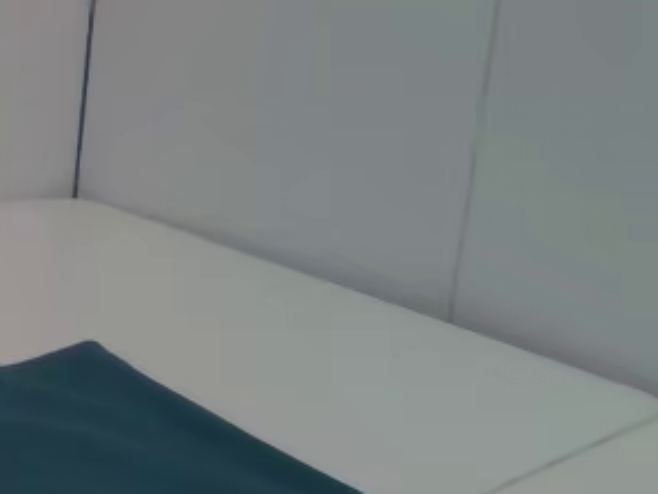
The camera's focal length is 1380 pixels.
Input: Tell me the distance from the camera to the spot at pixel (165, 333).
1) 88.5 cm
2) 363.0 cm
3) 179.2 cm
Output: 1)
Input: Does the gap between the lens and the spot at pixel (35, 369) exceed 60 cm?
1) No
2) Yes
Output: 2)
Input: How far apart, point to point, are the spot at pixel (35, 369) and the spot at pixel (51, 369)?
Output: 0.8 cm
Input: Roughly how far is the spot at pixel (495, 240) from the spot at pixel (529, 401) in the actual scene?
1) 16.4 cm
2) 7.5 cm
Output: 1)
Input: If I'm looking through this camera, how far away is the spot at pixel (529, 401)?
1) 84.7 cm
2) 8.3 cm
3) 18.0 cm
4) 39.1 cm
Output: 1)
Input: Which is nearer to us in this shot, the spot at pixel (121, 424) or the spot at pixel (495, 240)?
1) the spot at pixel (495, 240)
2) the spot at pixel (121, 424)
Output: 2)
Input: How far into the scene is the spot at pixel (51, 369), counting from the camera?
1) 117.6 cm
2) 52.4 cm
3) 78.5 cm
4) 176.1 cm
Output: 3)
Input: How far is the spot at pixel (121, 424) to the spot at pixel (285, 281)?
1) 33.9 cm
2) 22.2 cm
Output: 1)
